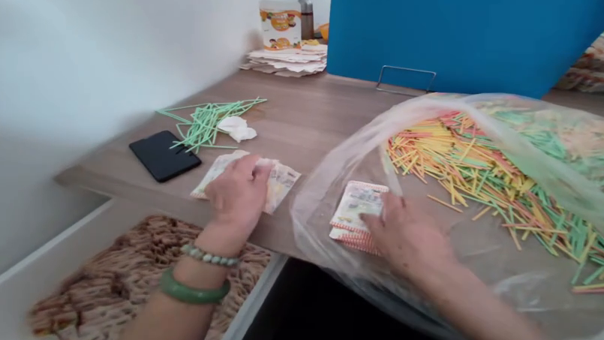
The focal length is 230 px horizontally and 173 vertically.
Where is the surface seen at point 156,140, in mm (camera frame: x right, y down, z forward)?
(-305, -89, 537)

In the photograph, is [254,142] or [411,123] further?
[254,142]

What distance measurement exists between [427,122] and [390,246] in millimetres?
339

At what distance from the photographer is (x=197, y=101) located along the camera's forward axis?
64.6 cm

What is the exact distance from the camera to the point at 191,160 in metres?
0.496

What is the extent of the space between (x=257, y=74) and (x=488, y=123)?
680 millimetres

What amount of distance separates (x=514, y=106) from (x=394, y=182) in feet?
1.212

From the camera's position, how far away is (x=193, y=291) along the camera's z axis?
1.051 feet

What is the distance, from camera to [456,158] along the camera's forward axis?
405 millimetres

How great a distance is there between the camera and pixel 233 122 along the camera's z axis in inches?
21.16

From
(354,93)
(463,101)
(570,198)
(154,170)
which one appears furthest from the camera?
(354,93)

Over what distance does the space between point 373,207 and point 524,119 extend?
14.80 inches

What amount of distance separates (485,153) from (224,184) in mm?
445

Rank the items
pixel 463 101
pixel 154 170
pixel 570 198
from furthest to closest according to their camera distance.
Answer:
pixel 154 170
pixel 463 101
pixel 570 198

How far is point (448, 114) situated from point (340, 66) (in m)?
0.383

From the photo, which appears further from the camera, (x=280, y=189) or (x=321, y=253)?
(x=280, y=189)

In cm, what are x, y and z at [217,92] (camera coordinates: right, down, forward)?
(-24.6, -29.9, 67.2)

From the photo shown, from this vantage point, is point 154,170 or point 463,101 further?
point 154,170

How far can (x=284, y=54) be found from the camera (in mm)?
706

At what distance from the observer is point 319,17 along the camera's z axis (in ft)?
2.751

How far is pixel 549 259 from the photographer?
12.86 inches

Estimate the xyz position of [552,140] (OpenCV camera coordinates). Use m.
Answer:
(0.446, -0.063, 0.355)

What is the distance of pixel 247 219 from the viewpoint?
1.127ft
